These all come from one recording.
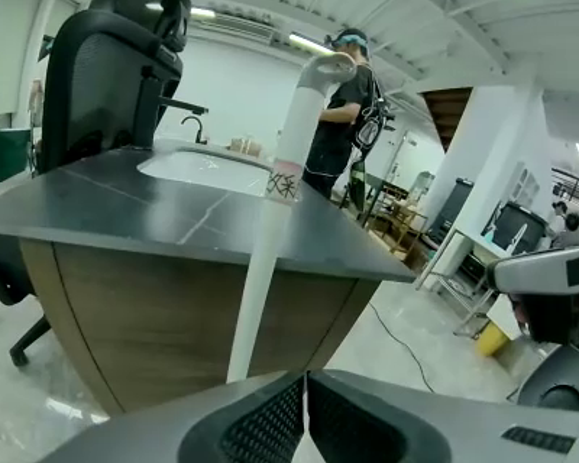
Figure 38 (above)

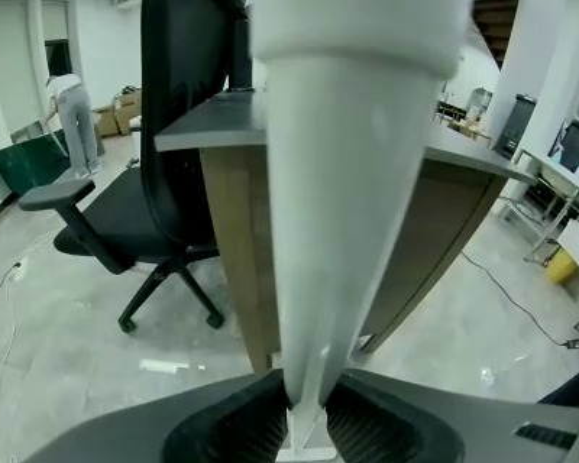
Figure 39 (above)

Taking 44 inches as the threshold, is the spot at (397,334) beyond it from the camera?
no

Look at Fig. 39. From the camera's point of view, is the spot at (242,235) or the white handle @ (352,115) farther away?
spot at (242,235)

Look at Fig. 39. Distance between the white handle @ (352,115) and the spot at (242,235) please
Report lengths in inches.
9.7

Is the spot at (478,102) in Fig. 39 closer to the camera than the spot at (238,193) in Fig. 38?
no

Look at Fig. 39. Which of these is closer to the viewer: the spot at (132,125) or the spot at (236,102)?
spot at (236,102)

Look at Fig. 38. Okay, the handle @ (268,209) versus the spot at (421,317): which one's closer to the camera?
handle @ (268,209)

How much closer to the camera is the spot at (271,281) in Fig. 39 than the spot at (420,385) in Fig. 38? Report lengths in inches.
21.5

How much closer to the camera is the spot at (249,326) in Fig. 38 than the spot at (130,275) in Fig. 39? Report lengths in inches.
31.2

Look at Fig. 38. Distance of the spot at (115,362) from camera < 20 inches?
yes

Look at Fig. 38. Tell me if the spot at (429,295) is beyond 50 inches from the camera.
yes

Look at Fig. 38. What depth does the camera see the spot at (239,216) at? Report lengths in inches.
9.5

